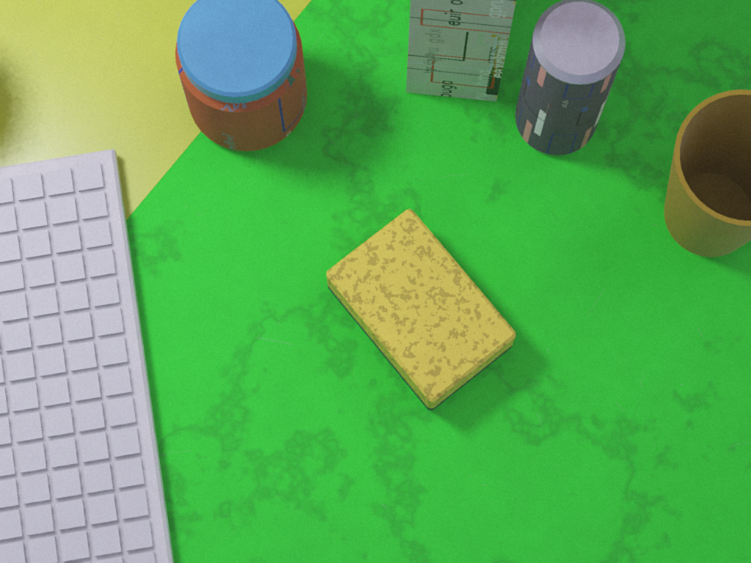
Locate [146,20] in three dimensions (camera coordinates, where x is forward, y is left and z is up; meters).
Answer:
(1.119, 0.150, 0.171)

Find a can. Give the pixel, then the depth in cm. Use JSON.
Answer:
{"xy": [568, 75], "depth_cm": 96.8}

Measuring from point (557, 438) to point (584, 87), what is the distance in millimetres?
221

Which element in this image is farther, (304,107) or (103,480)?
(304,107)

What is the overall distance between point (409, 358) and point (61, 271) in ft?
0.734

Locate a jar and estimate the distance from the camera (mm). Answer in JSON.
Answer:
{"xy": [242, 71], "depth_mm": 1006}

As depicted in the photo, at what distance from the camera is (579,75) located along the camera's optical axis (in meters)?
0.967

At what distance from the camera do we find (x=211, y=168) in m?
1.094

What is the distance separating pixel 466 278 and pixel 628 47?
7.91 inches

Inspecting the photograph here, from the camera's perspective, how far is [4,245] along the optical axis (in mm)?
1062

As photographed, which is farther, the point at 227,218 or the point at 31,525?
the point at 227,218

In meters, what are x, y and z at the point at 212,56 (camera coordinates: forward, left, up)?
(1.008, 0.096, 0.133)

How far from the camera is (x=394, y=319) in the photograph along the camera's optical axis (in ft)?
3.397

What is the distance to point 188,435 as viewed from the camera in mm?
1050

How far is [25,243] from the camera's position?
106.3 cm

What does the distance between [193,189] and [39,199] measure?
0.318ft

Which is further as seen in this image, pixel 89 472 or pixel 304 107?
pixel 304 107

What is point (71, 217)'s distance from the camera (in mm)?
1067

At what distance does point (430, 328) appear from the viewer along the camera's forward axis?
3.392ft
